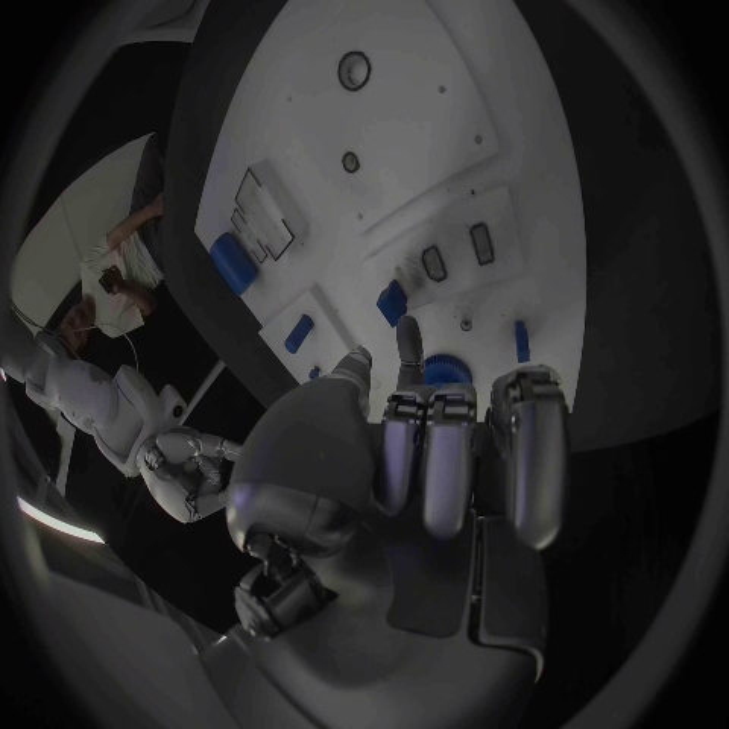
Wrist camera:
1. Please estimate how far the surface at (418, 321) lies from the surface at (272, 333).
about 0.207 m
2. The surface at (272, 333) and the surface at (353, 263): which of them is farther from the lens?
the surface at (272, 333)
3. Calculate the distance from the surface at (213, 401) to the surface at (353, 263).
about 1.455 m
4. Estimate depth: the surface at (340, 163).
about 0.118 m
